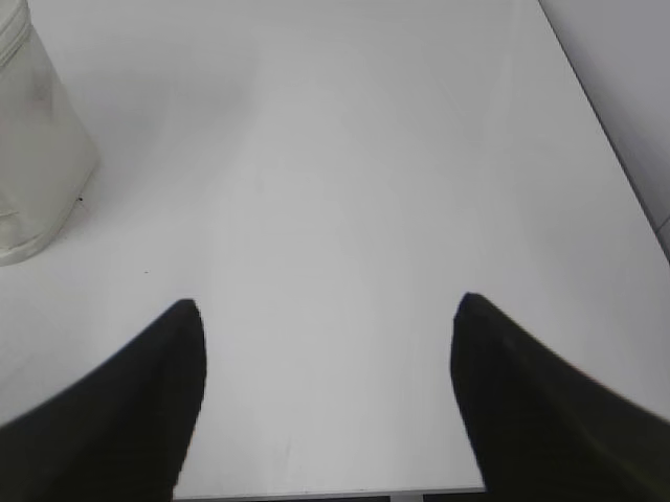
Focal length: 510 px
side-to-side offset of the bag at (31, 156) from fingertips
=> Left by 182 mm.
What's the camera depth reading for the bag at (31, 156)?
=> 322 mm.
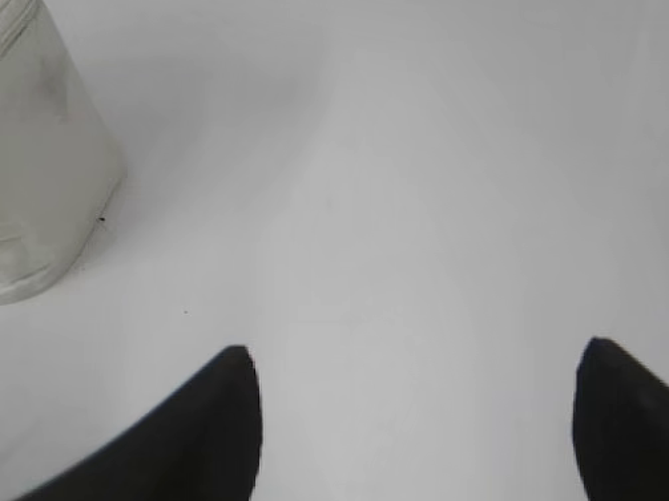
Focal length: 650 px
side-to-side offset of the bag at (41, 166) from fingertips
=> Left by 182 mm.
What's the camera depth reading for the bag at (41, 166)?
=> 323 mm.
